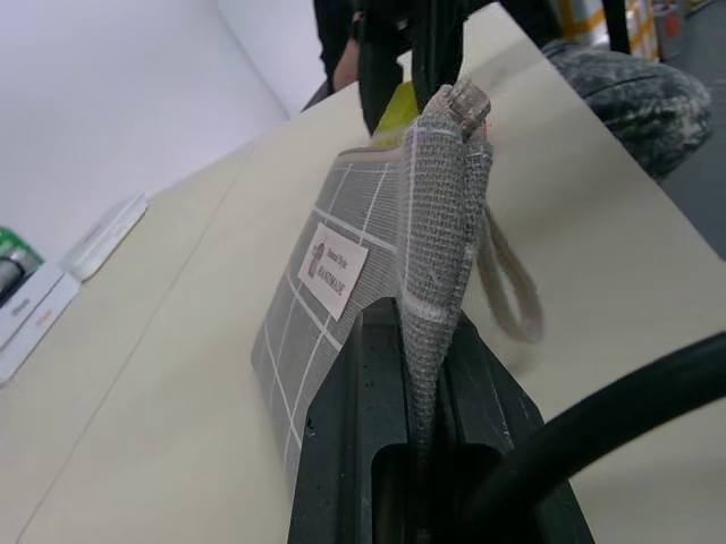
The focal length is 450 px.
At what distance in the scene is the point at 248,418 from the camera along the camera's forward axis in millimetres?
225

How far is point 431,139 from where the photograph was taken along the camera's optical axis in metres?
0.071

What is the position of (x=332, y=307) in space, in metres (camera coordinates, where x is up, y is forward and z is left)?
(-0.011, 0.152, 0.010)

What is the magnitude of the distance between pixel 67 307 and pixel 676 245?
2.086 ft

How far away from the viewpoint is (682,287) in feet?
0.523

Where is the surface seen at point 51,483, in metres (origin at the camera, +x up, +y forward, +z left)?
(-0.133, 0.282, 0.196)

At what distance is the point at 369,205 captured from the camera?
0.153 meters

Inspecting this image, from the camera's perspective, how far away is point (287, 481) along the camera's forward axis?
182mm

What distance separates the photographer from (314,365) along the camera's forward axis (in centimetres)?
15.7

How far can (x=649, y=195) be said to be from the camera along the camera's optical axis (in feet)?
0.658

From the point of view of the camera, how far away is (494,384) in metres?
0.065

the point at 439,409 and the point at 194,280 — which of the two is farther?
the point at 194,280

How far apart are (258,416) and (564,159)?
21.6 centimetres

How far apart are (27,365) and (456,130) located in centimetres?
57.1

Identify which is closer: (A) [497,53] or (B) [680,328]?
(B) [680,328]

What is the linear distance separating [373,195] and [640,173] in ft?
0.473

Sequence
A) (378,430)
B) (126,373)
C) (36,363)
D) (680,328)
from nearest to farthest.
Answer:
(378,430), (680,328), (126,373), (36,363)

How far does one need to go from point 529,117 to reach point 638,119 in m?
0.508

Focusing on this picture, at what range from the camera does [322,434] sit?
0.061 m

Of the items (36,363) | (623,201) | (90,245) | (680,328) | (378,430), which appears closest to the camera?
(378,430)

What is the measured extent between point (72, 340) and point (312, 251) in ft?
1.324

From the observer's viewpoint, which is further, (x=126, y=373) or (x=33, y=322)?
(x=33, y=322)

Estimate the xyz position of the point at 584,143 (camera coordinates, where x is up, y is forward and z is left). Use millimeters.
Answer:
(74, 253, -127)
